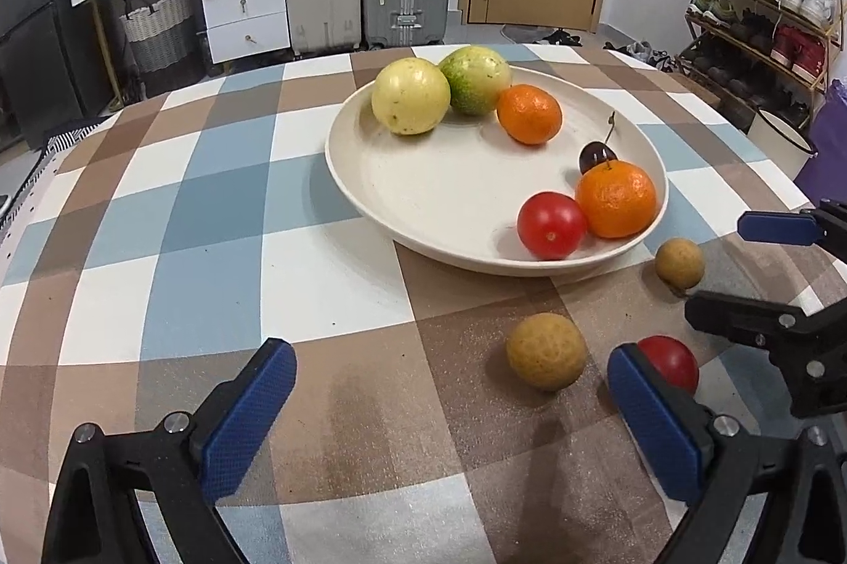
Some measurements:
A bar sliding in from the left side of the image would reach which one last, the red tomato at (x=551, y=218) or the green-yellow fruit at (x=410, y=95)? the red tomato
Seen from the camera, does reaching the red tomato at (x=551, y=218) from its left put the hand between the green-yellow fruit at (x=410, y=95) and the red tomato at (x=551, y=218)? yes
